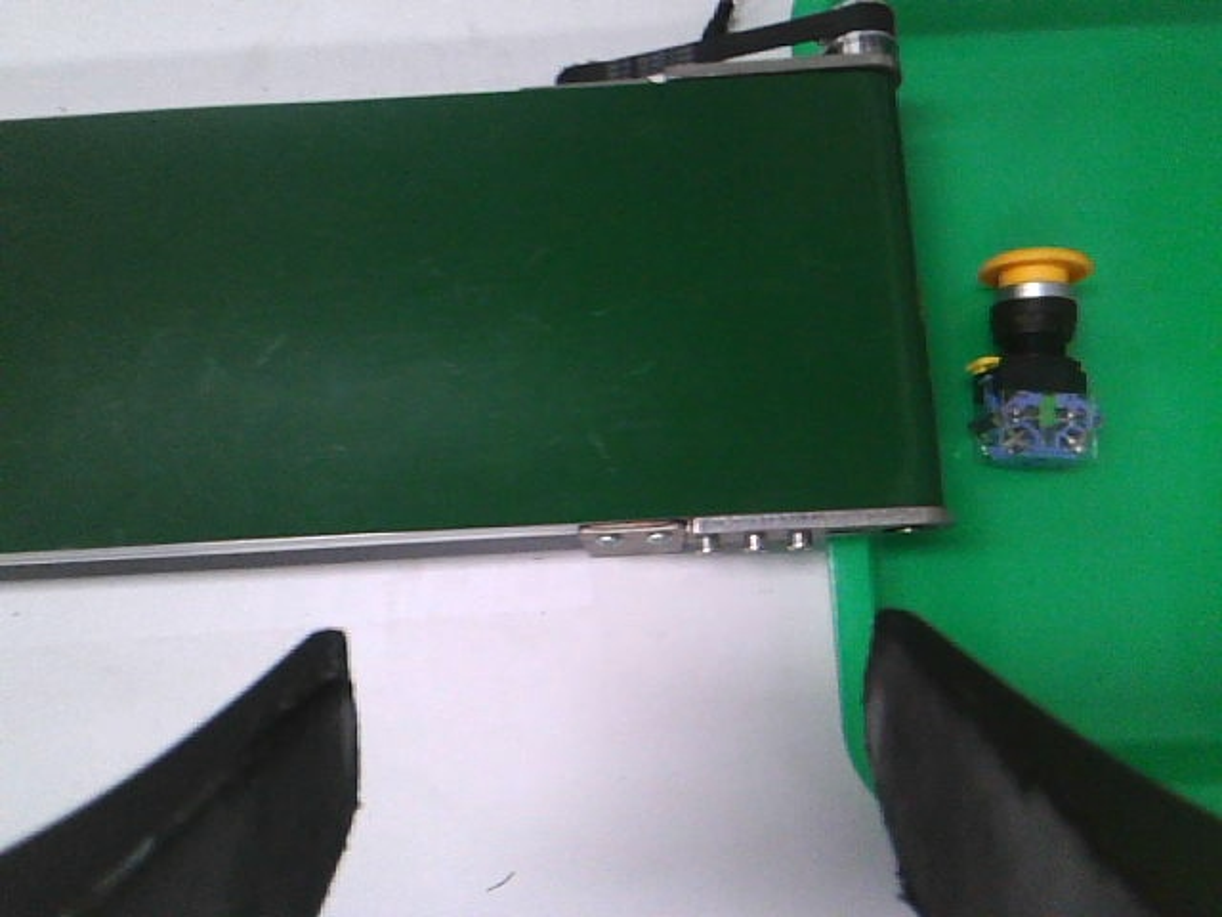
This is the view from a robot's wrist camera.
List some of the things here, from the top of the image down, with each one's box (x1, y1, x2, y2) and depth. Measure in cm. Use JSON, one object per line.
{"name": "green tray", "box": [832, 0, 1222, 812], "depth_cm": 39.0}
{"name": "dark green board", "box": [0, 69, 941, 552], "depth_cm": 30.5}
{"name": "black plastic part", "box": [991, 296, 1088, 395], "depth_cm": 33.9}

